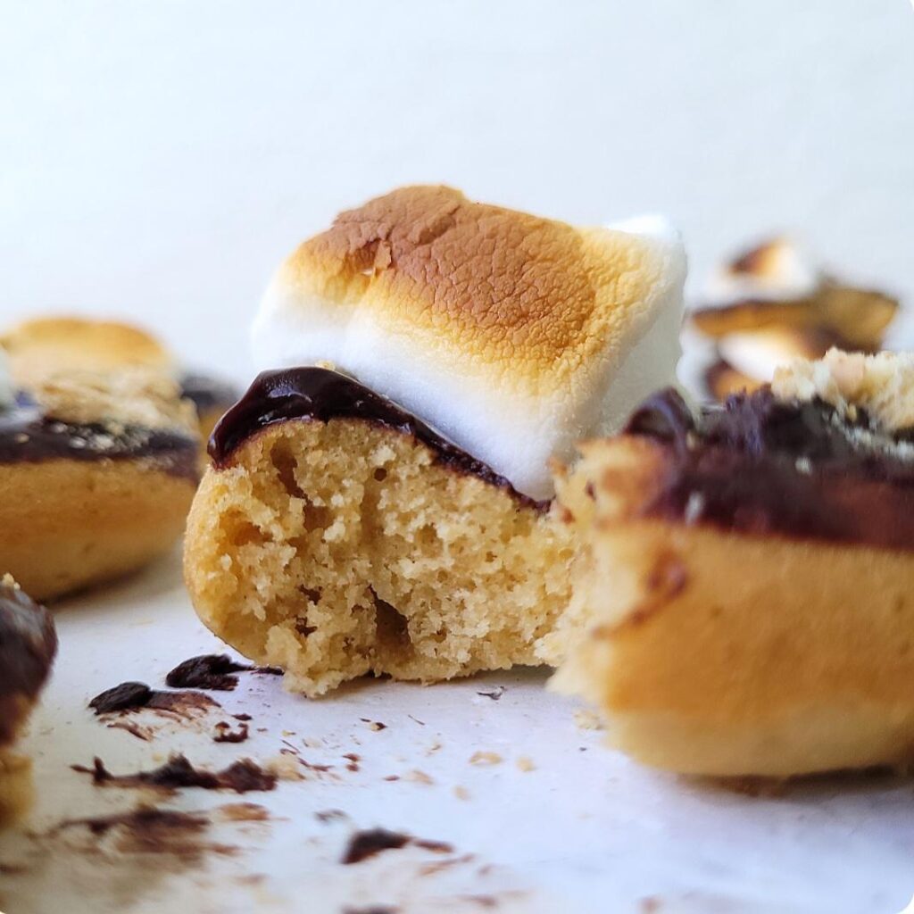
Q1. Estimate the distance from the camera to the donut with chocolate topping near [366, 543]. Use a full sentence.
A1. In this image, the depth of the donut with chocolate topping near [366, 543] is roughly 11.8 centimeters.

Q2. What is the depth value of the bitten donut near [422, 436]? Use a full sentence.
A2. From the lens, the bitten donut near [422, 436] is about 11.3 centimeters away.

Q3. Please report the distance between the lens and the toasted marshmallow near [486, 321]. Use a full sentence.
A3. In this image, the depth of the toasted marshmallow near [486, 321] is roughly 11.4 centimeters.

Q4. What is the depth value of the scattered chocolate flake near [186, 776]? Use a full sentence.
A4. The scattered chocolate flake near [186, 776] is at a depth of 9.8 centimeters.

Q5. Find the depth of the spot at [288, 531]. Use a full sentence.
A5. The spot at [288, 531] has a depth from the camera of 11.6 centimeters.

